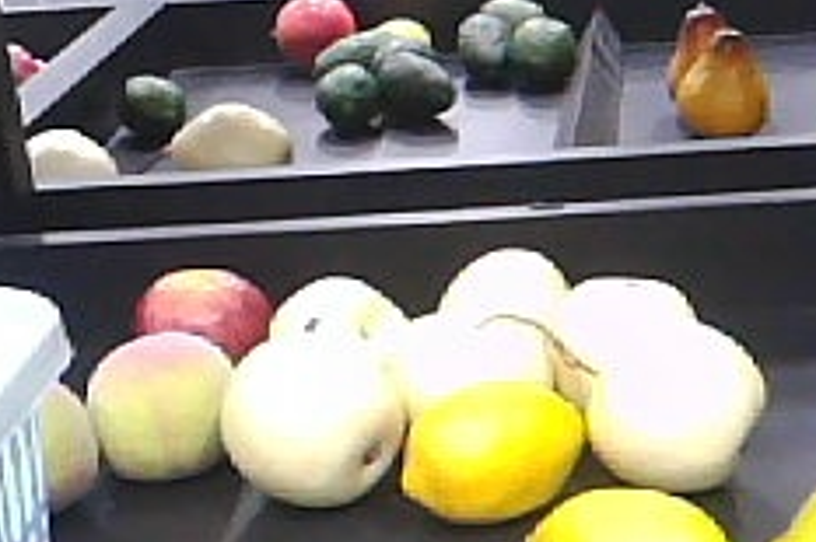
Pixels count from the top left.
### Using a camera-centered coordinate system with x forward, y left, z up, where is the lemon, in centimeters?
(76.9, 1.8, -2.9)

